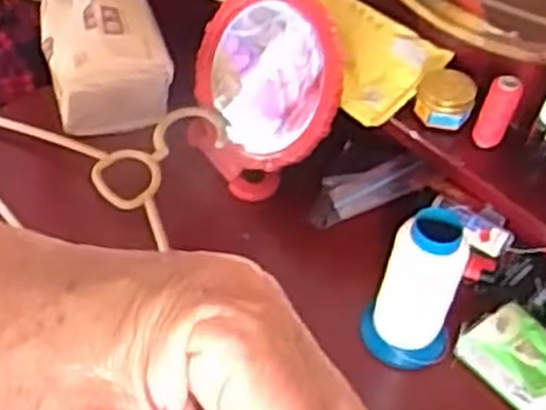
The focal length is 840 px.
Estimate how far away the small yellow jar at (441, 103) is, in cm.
60.8
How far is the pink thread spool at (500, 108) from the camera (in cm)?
58.3
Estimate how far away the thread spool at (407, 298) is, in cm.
56.6
